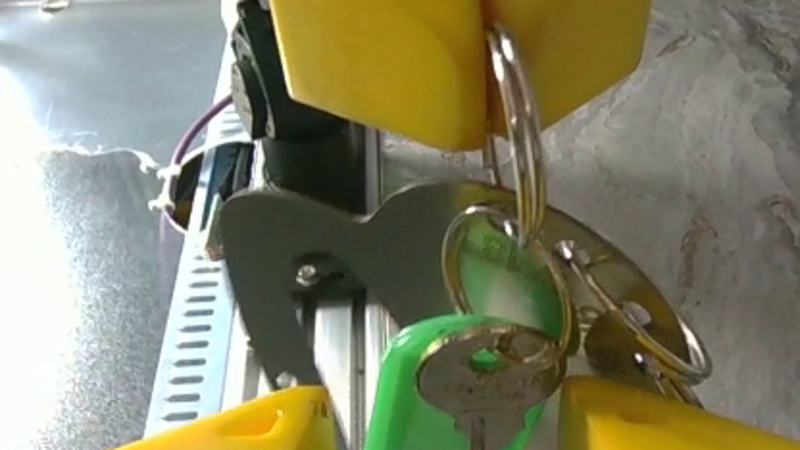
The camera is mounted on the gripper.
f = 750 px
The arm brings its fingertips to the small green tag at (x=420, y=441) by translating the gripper 0.3 cm to the left, 0.5 cm down and 0.1 cm forward.
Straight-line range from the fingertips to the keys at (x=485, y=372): 0.9 cm.
